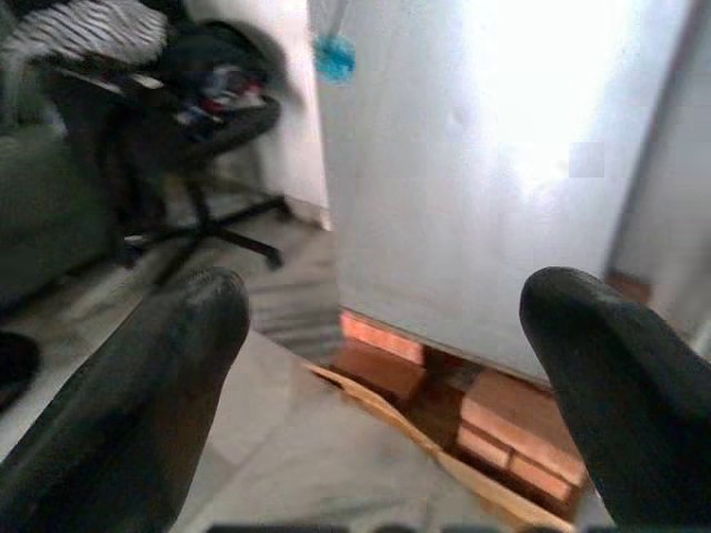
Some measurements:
- camera to the surface at (33, 42) distance pls
[1] 10.1 centimetres [2] 100.4 centimetres [3] 46.7 centimetres [4] 21.7 centimetres
- 2
- Can you tell if the fridge at pixel (500, 189) is more than 32 centimetres away from the camera?
[1] Yes [2] No
- 1
- Would you say the surface at (216, 77) or the surface at (142, 388) is farther from the camera?
[1] the surface at (216, 77) [2] the surface at (142, 388)
- 1
